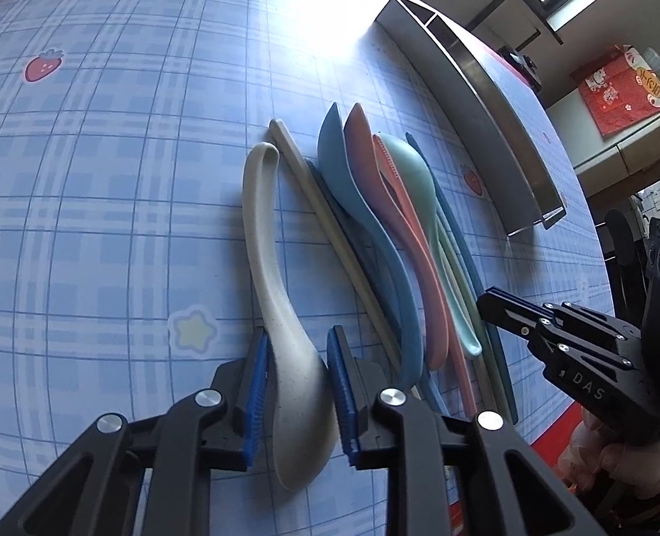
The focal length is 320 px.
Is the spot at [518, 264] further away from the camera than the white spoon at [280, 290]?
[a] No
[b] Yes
[b] Yes

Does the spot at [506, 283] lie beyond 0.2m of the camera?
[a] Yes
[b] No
[a] Yes

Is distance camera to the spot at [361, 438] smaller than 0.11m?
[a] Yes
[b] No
[a] Yes

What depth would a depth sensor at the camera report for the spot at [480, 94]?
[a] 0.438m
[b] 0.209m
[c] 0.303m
[c] 0.303m

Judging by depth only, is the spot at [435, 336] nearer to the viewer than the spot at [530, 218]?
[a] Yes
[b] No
[a] Yes

